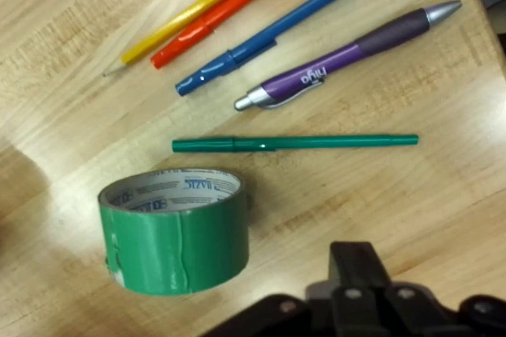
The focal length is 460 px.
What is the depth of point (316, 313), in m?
0.126
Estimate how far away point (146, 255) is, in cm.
21.1
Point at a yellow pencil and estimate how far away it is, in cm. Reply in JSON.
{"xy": [166, 28], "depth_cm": 26.6}
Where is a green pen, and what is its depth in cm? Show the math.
Position in the image: (296, 142)
Edges: (171, 145), (418, 142)
Apparent size = √((418 - 171)² + (145 - 142)²) = 247 px
Real size ≈ 15.5 cm
Depth = focal length × real size / apparent size = 460 × 15.5 / 247 = 28.9 cm
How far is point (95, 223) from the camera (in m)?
0.322
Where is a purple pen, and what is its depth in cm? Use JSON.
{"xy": [339, 65], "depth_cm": 26.4}
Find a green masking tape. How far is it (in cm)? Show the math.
Position in the image: (177, 252)
Edges: (104, 240), (248, 223)
Apparent size = √((248 - 104)² + (240 - 223)²) = 145 px
Real size ≈ 7.2 cm
Depth = focal length × real size / apparent size = 460 × 7.2 / 145 = 22.8 cm
